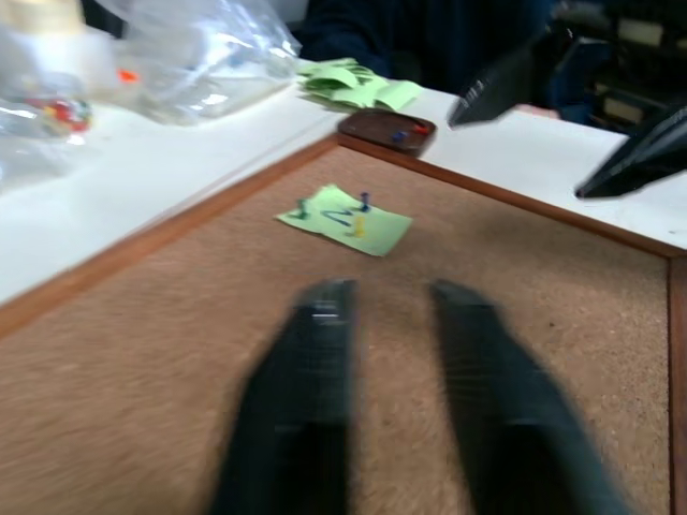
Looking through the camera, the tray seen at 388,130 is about 43.2 centimetres away.
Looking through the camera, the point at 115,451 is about 15.0 centimetres away.
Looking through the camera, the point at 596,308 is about 23.6 centimetres away.
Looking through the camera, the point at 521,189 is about 36.4 centimetres away.
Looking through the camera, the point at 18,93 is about 35.3 centimetres away.
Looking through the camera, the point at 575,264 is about 26.8 centimetres away.
